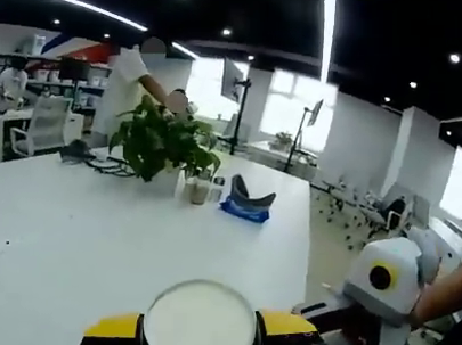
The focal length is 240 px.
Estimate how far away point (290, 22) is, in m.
3.010
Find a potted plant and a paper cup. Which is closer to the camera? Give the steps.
Potted plant: pixel (160, 141), depth ≈ 73.7 cm
Paper cup: pixel (200, 326), depth ≈ 9.6 cm
Compare the depths: 9.6 < 73.7
Answer: paper cup
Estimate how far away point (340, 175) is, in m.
4.826
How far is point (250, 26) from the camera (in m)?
3.616
